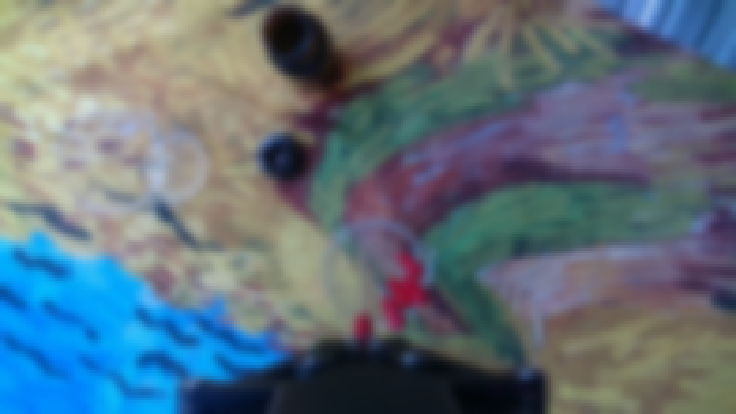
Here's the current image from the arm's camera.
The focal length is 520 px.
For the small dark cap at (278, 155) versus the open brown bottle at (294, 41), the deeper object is the small dark cap.
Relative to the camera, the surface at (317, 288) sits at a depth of 51.6 cm.
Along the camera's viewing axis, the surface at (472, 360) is 50.8 cm out.
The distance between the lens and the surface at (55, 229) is 53.4 cm.
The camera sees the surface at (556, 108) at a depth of 49.2 cm.
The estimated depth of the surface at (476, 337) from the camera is 50.7 cm.
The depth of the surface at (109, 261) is 53.1 cm.
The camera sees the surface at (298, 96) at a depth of 50.9 cm.
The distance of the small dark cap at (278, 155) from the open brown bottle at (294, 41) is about 11.6 cm.
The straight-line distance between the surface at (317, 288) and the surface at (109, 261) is 21.5 cm.
